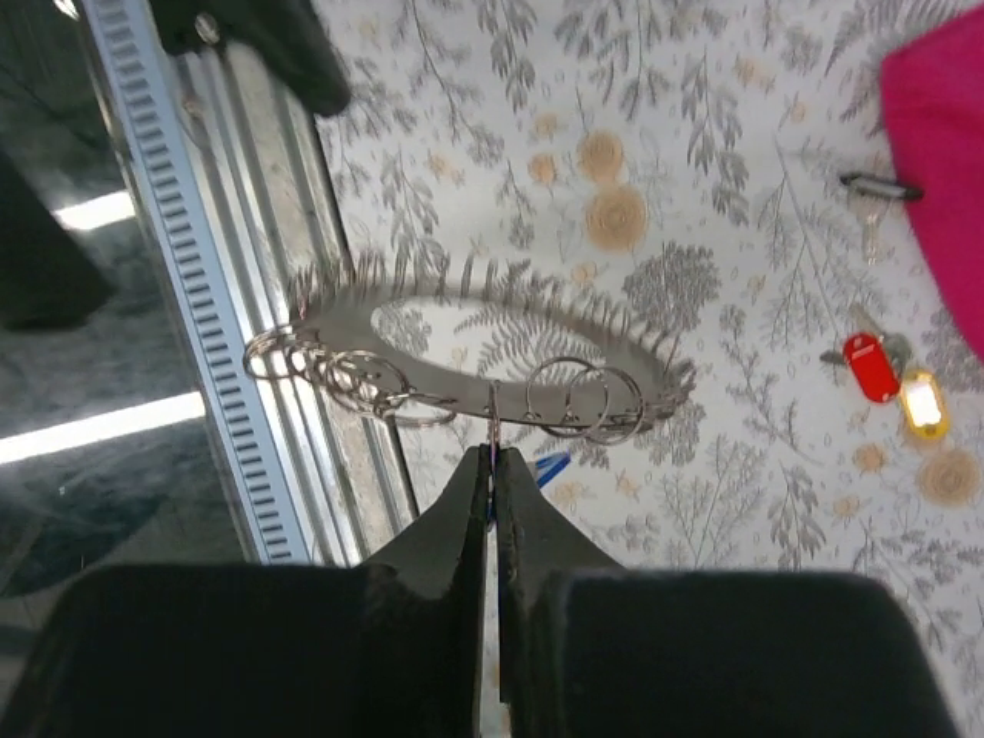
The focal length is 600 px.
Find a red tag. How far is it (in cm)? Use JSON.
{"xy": [866, 357], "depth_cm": 38.9}
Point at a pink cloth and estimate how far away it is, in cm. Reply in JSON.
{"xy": [934, 76], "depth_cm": 33.7}
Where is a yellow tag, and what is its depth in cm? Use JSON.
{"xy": [920, 395], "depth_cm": 39.0}
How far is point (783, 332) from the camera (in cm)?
39.8
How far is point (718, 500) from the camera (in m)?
0.424
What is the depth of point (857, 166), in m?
0.374
